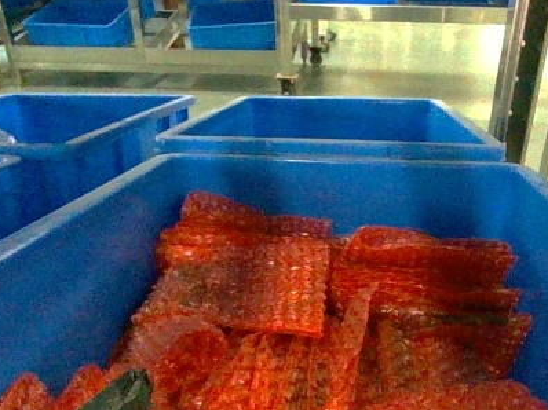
The in-plane displacement between the gripper axis and the red bubble-wrap bags at [324, 388] amounts to 9 mm to the left and 166 mm down.
Counting only the direction the gripper points, the red bubble-wrap bags at [324, 388] is ahead of the jaw tips by 176 mm.
